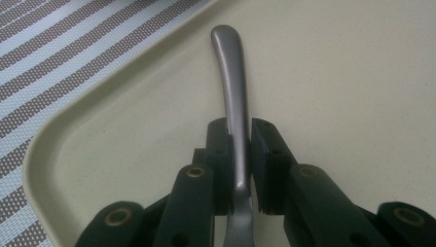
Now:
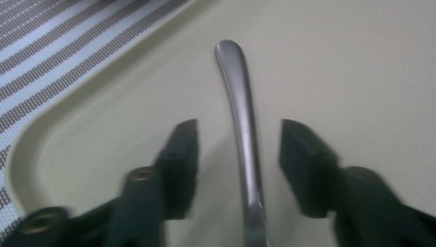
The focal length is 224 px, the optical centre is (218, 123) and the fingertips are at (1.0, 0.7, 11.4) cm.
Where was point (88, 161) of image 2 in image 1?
[108, 164]
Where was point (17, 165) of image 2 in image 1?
[35, 166]
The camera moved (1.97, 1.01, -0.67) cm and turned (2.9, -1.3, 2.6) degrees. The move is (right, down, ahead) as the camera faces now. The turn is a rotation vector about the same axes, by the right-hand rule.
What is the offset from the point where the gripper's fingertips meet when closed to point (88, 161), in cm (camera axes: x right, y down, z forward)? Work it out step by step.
Same point in image 1: (108, 164)
Lens distortion: small
Corrected for the turn = (108, 164) rotated by (-2.9, 1.3, -2.6) degrees = (115, 180)
Parallax in x = 115 - 88 = 27 px
Pixels from centre = 115 - 218 = -103 px
Depth = (focal length * move right - pixels from centre * move ahead) / parallax = (224 * 1.97 - (-103) * (-0.67)) / 27 = (441.28 - 69.01) / 27 = 372.27 / 27 = 13.8 cm
Right of the camera = (x - centre x) * depth / focal length = (88 - 218) * 13.8 / 224 = -8.0 cm
Down from the camera = (y - centre y) * depth / focal length = (161 - 123) * 13.8 / 224 = 2.3 cm
Offset = (right, down, depth) - fingertips = (-8.0, 2.3, 13.8) - (1.0, 0.7, 11.4) = (-9.0, 1.6, 2.4) cm
If I closed now, would that point be between the fingertips? no
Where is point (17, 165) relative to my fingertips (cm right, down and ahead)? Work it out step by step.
Same point in image 1: (35, 166)
Lens distortion: small
Corrected for the turn = (35, 166) rotated by (-2.9, 1.3, -2.6) degrees = (44, 185)
Parallax in x = 44 - 17 = 27 px
Pixels from centre = 44 - 218 = -174 px
Depth = (focal length * move right - pixels from centre * move ahead) / parallax = (224 * 1.97 - (-174) * (-0.67)) / 27 = (441.28 - 116.58) / 27 = 324.7 / 27 = 12.0 cm
Right of the camera = (x - centre x) * depth / focal length = (17 - 218) * 12.0 / 224 = -10.8 cm
Down from the camera = (y - centre y) * depth / focal length = (165 - 123) * 12.0 / 224 = 2.2 cm
Offset = (right, down, depth) - fingertips = (-10.8, 2.2, 12.0) - (1.0, 0.7, 11.4) = (-11.8, 1.5, 0.6) cm
If I closed now, would that point be between the fingertips? no
